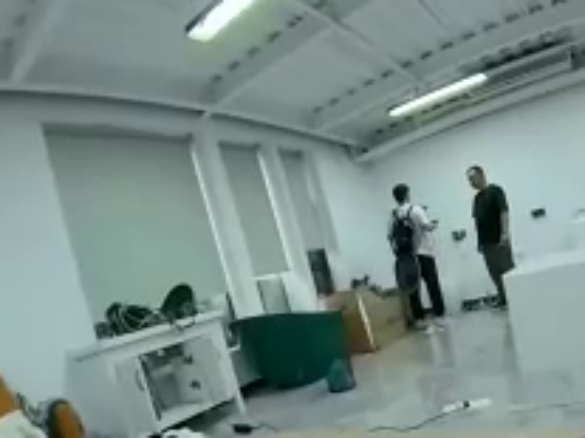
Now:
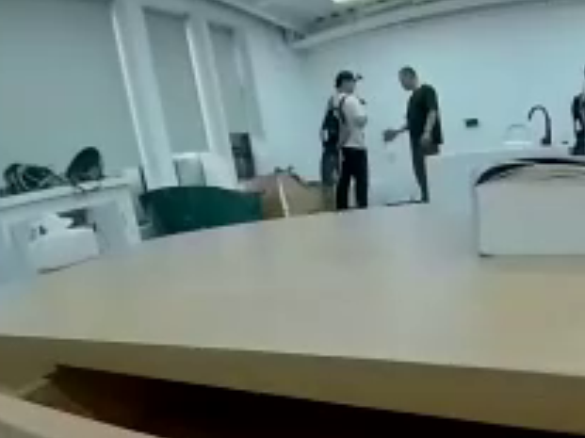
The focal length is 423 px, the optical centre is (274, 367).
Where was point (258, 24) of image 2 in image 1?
[324, 144]
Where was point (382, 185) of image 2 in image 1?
[456, 284]
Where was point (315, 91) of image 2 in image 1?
[381, 201]
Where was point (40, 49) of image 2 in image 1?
[131, 191]
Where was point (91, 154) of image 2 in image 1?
[184, 289]
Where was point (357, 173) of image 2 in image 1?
[428, 277]
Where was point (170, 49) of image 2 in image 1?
[247, 179]
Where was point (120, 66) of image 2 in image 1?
[202, 200]
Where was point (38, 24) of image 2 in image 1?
[126, 167]
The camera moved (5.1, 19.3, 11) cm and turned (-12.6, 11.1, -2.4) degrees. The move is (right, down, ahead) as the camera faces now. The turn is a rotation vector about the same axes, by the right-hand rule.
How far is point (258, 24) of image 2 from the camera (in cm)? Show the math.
Match in image 1: (324, 144)
Lens distortion: too large to triangulate
Depth by eye ≈ 436.0 cm
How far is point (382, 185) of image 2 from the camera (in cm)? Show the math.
Match in image 1: (456, 284)
Lens distortion: too large to triangulate
Depth by eye ≈ 555.1 cm
